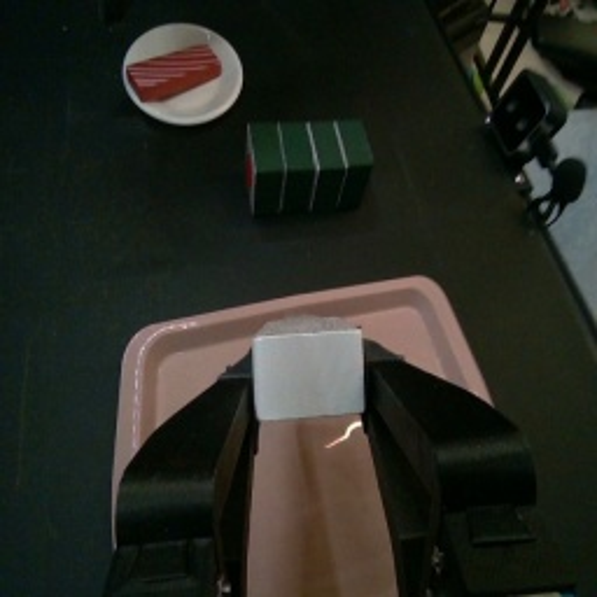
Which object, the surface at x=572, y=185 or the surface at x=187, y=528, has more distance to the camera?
surface at x=572, y=185
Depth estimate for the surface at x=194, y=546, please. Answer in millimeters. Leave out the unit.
69
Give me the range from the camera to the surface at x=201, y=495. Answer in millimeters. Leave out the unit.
69
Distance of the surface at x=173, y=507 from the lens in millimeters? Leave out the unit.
69
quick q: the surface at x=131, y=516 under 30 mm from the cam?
no
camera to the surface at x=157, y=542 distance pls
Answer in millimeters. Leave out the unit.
69
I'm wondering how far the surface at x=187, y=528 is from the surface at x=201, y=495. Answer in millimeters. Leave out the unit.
5
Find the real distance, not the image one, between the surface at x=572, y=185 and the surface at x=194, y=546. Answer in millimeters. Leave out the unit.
405
